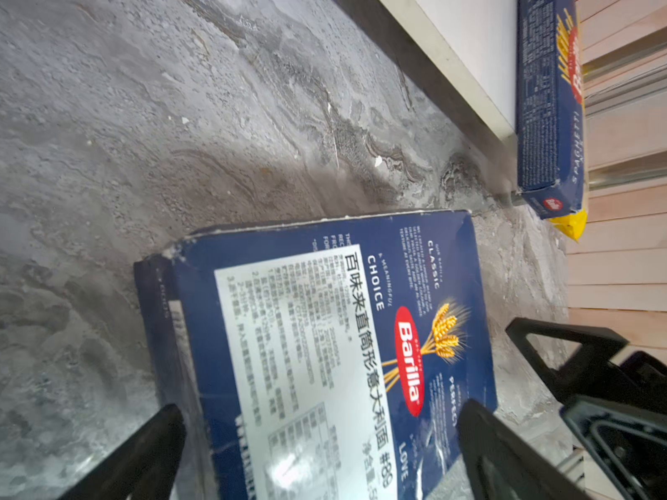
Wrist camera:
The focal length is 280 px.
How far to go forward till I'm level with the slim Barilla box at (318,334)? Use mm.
21

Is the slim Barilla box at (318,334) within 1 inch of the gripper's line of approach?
yep

